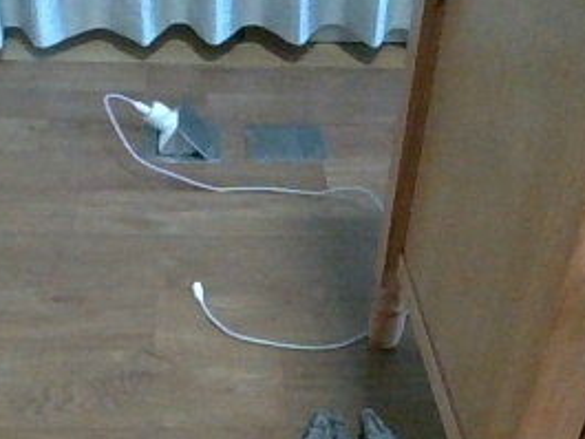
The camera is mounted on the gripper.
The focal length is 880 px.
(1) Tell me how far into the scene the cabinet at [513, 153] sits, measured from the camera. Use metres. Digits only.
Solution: 0.535
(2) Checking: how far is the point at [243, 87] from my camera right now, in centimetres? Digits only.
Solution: 156.7
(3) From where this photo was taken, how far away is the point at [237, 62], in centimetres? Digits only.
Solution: 165.7
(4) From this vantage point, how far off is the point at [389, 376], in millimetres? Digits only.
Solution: 926
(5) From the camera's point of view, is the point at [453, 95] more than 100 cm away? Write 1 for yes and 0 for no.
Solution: 0
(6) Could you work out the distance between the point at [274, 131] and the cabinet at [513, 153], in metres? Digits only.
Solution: 0.902
